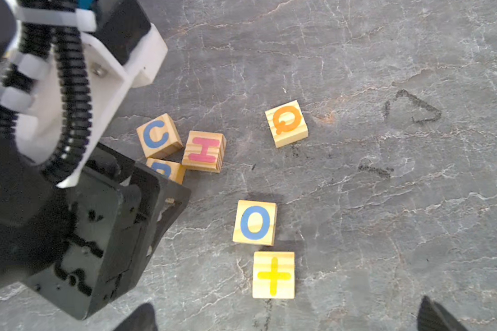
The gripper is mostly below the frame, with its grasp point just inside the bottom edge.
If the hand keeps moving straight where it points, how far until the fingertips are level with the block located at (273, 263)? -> 10.0 cm.
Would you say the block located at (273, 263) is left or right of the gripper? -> Left.
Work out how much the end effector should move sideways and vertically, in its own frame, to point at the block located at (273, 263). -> Left: 1.0 cm / down: 7.8 cm.
